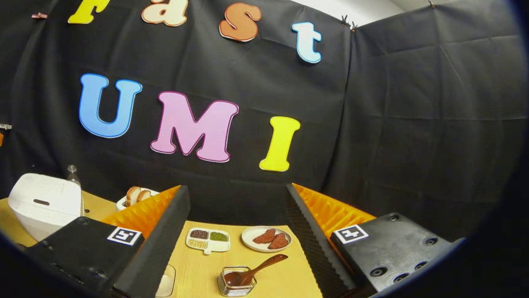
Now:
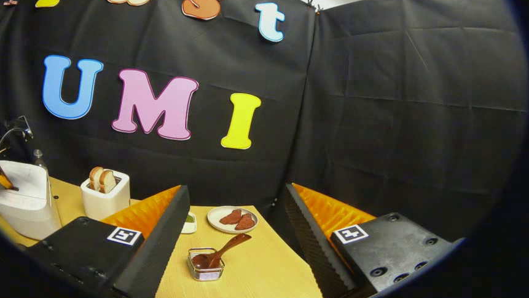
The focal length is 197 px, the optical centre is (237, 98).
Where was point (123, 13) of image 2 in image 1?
[160, 34]
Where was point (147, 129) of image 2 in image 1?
[186, 151]
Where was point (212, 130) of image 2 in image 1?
[251, 153]
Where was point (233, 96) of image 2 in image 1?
[273, 119]
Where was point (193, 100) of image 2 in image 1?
[233, 123]
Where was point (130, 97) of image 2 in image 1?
[170, 120]
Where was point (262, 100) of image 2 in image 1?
[302, 122]
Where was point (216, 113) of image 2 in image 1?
[256, 137]
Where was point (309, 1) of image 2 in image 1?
[344, 18]
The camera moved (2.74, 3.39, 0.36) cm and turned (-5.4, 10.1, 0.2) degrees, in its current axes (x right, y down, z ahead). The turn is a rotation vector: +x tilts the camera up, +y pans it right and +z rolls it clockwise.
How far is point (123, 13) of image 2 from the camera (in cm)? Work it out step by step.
Match in image 1: (160, 34)
Lens distortion: too large to triangulate
Depth ≈ 76.2 cm
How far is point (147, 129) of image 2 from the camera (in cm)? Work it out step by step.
Match in image 1: (186, 151)
Lens distortion: too large to triangulate
Depth ≈ 79.3 cm
